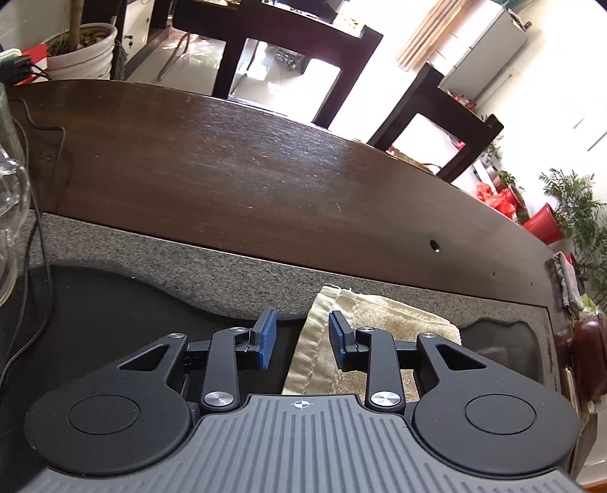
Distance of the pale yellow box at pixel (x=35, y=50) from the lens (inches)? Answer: This photo doesn't show any pale yellow box.
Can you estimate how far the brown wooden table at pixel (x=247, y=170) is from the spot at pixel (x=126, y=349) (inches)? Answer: roughly 7.5 inches
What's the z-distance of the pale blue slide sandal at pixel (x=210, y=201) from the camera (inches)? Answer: There isn't a pale blue slide sandal in this view.
